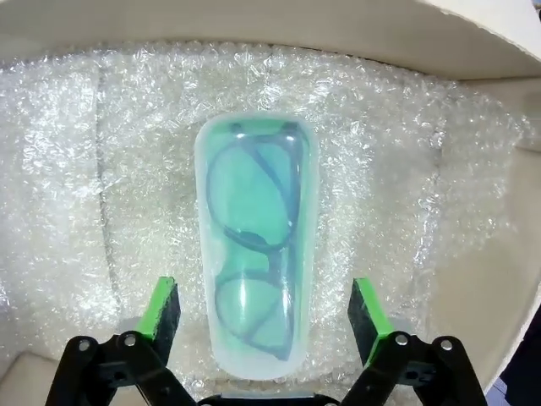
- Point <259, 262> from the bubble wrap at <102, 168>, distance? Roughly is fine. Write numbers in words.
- Eleven centimetres
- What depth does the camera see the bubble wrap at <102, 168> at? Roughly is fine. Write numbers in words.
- Sixteen centimetres
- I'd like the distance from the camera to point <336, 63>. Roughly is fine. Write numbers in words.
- Sixteen centimetres
